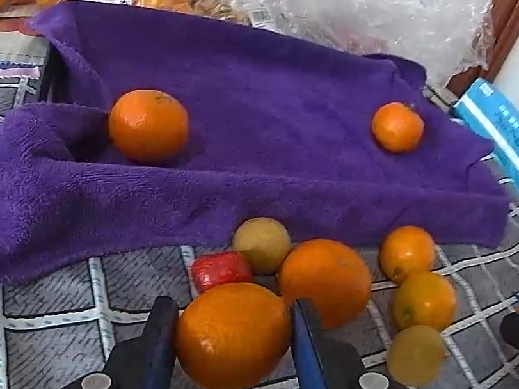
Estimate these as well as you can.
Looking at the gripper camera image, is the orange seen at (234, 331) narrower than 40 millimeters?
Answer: yes
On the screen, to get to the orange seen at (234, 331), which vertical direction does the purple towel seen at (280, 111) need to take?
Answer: down
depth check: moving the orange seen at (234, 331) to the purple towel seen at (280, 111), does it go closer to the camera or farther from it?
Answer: farther
